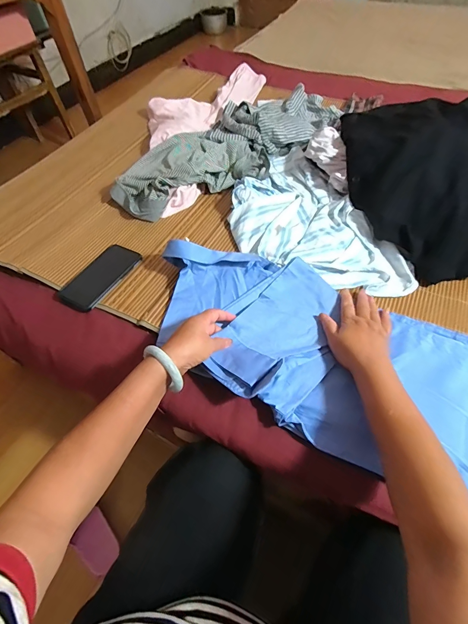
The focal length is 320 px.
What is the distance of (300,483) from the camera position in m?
0.505

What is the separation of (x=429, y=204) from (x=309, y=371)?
0.383m

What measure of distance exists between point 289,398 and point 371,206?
42.5 centimetres

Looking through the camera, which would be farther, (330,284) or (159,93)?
(159,93)

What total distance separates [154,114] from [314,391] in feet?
2.941

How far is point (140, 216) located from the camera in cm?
71.5

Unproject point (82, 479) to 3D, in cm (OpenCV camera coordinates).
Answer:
(-17.1, 18.9, 36.3)

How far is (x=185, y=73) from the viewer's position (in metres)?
1.063

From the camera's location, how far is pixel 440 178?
0.582 meters

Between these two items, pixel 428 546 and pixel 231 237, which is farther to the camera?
pixel 231 237

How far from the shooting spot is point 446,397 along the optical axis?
0.467 meters

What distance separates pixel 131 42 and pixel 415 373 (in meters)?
2.595

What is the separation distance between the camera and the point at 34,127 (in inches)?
67.51

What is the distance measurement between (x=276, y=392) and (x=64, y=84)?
2088mm

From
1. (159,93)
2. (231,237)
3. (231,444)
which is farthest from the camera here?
(159,93)

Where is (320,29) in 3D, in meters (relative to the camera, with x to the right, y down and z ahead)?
(0.387, -1.268, 1.445)

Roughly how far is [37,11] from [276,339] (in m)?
1.517

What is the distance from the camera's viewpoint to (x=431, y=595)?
25.2cm

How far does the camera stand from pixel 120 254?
65.2 centimetres

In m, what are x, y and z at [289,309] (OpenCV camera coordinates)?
(0.098, -0.005, 0.564)

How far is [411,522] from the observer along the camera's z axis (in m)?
0.310

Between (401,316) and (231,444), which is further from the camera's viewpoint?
(401,316)

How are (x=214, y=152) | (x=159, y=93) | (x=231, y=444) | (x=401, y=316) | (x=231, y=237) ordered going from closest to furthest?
1. (x=231, y=444)
2. (x=401, y=316)
3. (x=231, y=237)
4. (x=214, y=152)
5. (x=159, y=93)
